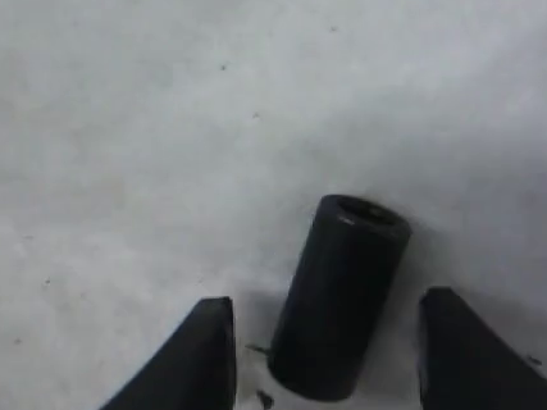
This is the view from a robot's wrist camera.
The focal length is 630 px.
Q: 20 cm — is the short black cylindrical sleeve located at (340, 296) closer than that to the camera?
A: Yep.
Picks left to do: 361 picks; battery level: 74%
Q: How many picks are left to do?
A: There are 361 picks left to do.
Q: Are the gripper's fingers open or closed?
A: The gripper is open, with a gap between its fingers.
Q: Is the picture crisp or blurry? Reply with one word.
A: Blurry
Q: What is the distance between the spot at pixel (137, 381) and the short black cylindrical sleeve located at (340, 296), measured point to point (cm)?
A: Approx. 4 cm.
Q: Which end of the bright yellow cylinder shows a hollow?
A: The upper end, but it's black.
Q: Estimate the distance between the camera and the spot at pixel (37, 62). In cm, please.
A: Approx. 14 cm.
